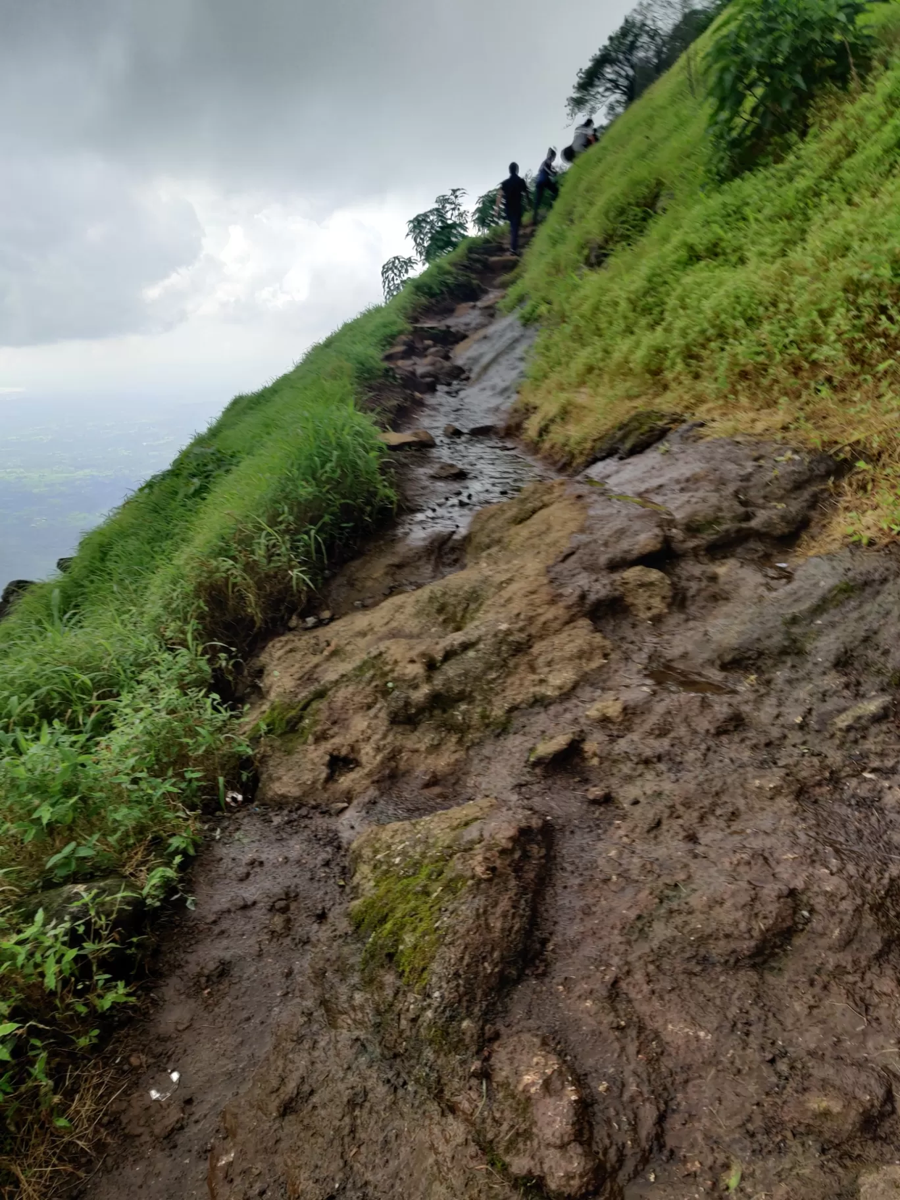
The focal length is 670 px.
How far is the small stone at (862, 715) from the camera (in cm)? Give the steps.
Edges: (833, 728), (893, 700)
Physical span ≈ 27.9 cm
Span in the image = √((893 − 833)² + (728 − 700)²) = 66 px
Distance from the camera = focal length × physical span / span in the image = 670 × 27.9 / 66 = 283.2 cm
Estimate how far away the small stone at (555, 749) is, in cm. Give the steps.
Edges: (528, 761), (583, 739)
Physical span ≈ 28.1 cm
Span in the image = √((583 − 528)² + (761 − 739)²) = 59 px
Distance from the camera = focal length × physical span / span in the image = 670 × 28.1 / 59 = 319.1 cm
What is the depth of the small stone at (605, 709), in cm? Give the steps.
Edges: (586, 712), (624, 714)
Physical span ≈ 19.0 cm
Span in the image = √((624 − 586)² + (714 − 712)²) = 38 px
Distance from the camera = focal length × physical span / span in the image = 670 × 19.0 / 38 = 335.0 cm
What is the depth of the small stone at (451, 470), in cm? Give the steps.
Edges: (430, 475), (467, 475)
Physical span ≈ 38.5 cm
Span in the image = 467 − 430 = 37 px
Distance from the camera = focal length × physical span / span in the image = 670 × 38.5 / 37 = 697.2 cm
